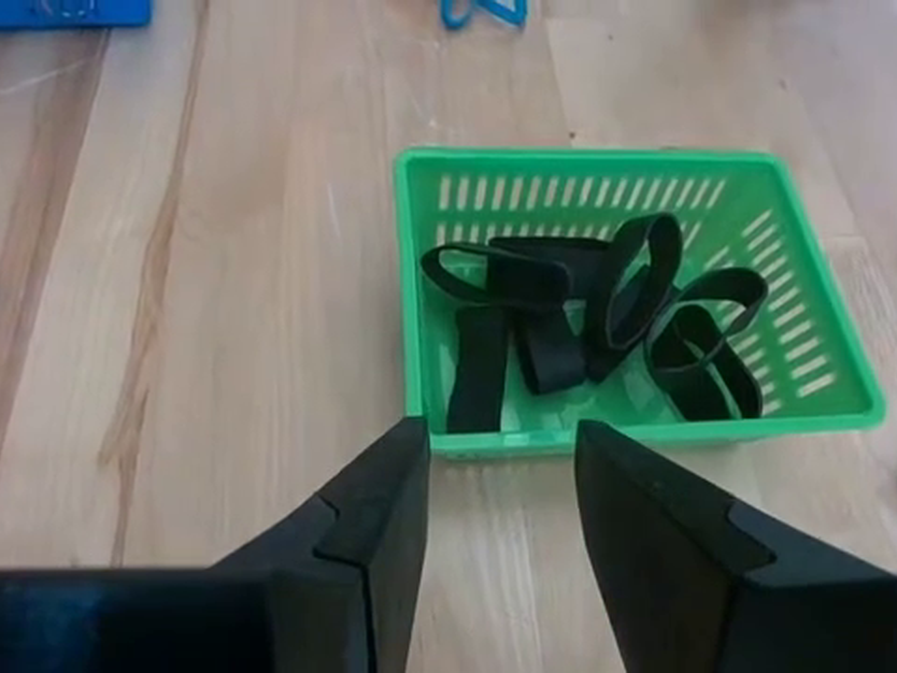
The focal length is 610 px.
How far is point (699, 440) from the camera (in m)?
0.184
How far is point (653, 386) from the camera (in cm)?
24.4
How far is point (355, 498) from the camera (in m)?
0.073
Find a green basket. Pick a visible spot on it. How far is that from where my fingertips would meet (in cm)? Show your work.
Where the fingertips would meet: at (508, 442), depth ≈ 10.9 cm
Green basket: at (475, 195), depth ≈ 23.6 cm
Ahead = object depth - fingertip depth = 23.6 - 10.9 = 12.7 cm
Right of the fingertips ≈ 0.0 cm
Down from the fingertips ≈ -7.5 cm
Straight-line distance = √(ahead² + right² + down²) = √(12.7² + 0.0² + (-7.5)²) = 14.7 cm
